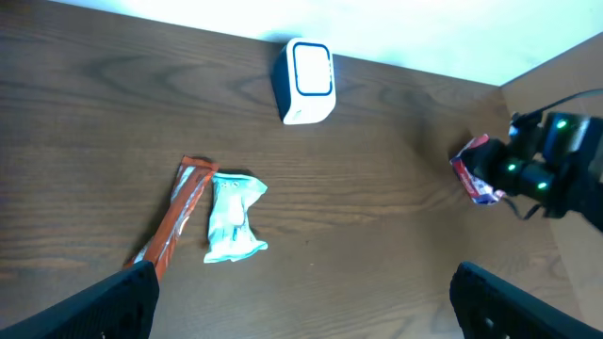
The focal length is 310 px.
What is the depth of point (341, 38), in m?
0.60
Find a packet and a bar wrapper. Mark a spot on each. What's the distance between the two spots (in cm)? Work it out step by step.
Packet: pixel (239, 188), depth ≈ 41.9 cm
Bar wrapper: pixel (198, 169), depth ≈ 41.5 cm
Difference across the image ≈ 6.1 cm
Depth difference = 41.9 − 41.5 = 0.4 cm
Straight-line distance = √(difference across the image² + depth difference²) = √(6.1² + 0.4²) = 6.1 cm
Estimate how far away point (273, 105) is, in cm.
53.2
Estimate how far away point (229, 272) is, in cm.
41.8
